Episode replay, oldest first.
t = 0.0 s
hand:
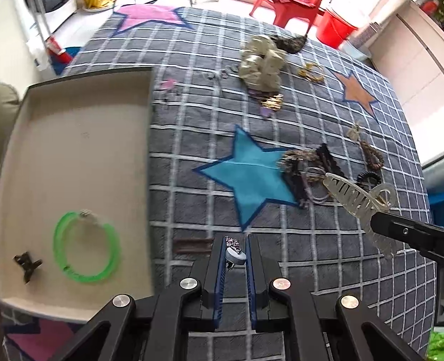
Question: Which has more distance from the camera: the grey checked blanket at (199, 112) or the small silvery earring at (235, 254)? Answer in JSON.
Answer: {"value": "grey checked blanket"}

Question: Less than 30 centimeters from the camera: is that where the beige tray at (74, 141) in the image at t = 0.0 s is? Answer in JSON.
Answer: {"value": true}

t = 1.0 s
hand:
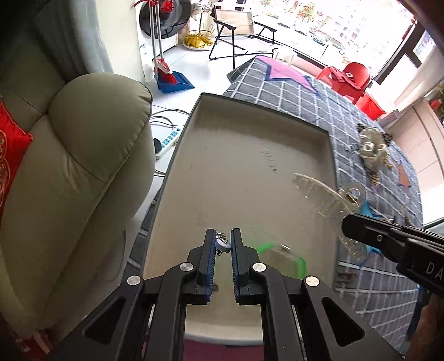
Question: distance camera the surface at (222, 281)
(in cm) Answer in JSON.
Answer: {"value_cm": 16.5}

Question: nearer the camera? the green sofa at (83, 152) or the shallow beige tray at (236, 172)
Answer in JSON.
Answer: {"value": "shallow beige tray"}

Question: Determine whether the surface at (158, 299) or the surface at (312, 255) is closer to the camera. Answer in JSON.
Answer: {"value": "surface at (158, 299)"}

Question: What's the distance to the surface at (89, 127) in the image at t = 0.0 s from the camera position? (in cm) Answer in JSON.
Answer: {"value_cm": 23.9}

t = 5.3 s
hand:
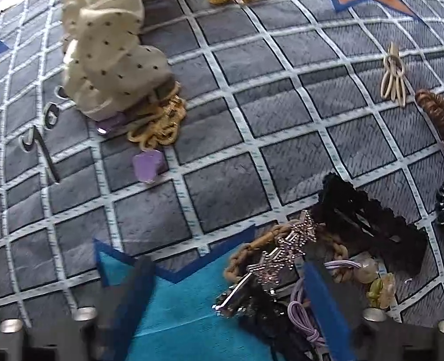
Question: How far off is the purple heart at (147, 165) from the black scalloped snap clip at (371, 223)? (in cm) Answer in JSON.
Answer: {"value_cm": 12.5}

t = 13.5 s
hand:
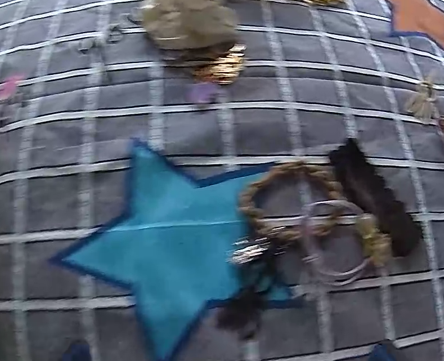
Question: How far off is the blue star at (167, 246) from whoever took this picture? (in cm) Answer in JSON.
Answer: {"value_cm": 18.5}

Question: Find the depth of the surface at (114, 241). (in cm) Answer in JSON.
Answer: {"value_cm": 18.3}

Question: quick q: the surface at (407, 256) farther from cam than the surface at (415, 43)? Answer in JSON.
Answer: {"value": false}

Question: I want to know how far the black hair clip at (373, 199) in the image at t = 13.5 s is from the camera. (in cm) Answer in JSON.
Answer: {"value_cm": 20.2}

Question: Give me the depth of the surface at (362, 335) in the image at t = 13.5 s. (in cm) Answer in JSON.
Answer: {"value_cm": 17.3}

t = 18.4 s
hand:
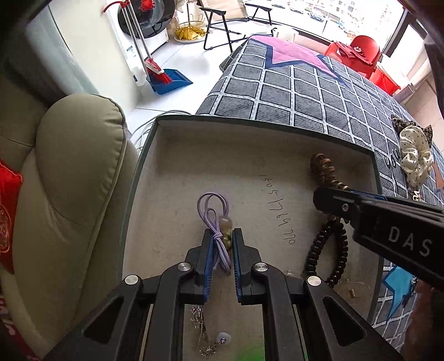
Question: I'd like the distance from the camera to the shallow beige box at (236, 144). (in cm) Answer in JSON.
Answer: {"value_cm": 14.4}

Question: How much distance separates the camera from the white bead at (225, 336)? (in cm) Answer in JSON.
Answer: {"value_cm": 10.3}

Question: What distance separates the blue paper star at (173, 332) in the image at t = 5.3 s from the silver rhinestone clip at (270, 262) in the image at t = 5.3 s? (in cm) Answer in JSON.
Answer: {"value_cm": 6.3}

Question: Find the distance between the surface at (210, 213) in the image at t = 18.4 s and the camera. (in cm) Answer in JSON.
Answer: {"value_cm": 13.4}

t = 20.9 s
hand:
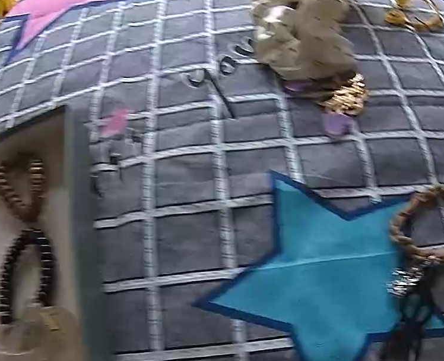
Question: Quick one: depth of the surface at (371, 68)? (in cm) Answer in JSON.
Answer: {"value_cm": 25.1}

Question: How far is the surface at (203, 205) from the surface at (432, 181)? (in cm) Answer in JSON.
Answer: {"value_cm": 14.0}

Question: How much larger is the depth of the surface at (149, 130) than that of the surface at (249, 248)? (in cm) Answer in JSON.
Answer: {"value_cm": 5.1}

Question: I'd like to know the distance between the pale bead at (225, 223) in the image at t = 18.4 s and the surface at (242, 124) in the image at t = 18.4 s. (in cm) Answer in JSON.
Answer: {"value_cm": 7.8}

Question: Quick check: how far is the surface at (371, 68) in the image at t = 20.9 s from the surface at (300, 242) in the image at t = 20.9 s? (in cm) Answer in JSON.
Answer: {"value_cm": 15.0}

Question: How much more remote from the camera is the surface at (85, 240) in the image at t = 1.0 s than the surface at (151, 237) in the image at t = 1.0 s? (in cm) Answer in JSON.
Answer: {"value_cm": 19.7}

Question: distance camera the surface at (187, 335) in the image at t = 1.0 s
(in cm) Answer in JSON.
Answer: {"value_cm": 11.6}

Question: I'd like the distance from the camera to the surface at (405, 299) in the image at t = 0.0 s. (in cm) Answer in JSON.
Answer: {"value_cm": 24.1}

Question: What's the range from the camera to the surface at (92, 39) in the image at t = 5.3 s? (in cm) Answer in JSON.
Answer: {"value_cm": 11.8}

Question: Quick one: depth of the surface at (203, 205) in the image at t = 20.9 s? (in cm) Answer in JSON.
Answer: {"value_cm": 20.7}

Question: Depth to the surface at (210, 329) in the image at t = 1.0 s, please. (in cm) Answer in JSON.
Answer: {"value_cm": 13.6}

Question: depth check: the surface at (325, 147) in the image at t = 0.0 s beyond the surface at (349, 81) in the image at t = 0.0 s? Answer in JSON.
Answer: {"value": false}

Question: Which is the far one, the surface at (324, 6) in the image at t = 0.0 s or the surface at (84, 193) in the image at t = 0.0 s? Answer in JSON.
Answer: {"value": "surface at (324, 6) in the image at t = 0.0 s"}

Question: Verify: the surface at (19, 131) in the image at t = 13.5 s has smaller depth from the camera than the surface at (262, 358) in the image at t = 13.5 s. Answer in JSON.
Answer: {"value": false}

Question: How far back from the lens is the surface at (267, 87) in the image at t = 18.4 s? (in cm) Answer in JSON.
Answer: {"value_cm": 18.6}

